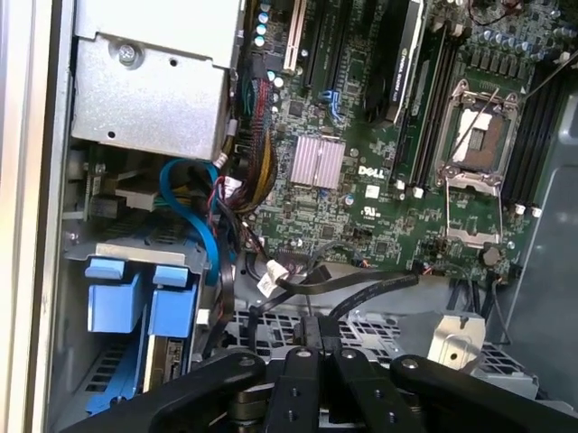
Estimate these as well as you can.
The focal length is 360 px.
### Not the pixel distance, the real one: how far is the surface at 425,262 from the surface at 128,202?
Roughly 28.3 cm

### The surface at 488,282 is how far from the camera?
Roughly 38.6 cm

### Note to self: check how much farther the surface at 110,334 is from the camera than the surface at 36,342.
Roughly 12.2 cm

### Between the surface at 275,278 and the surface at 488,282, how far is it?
Roughly 23.7 cm

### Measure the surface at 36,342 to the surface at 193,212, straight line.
Roughly 11.2 cm

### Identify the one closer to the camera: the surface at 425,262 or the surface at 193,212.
The surface at 193,212

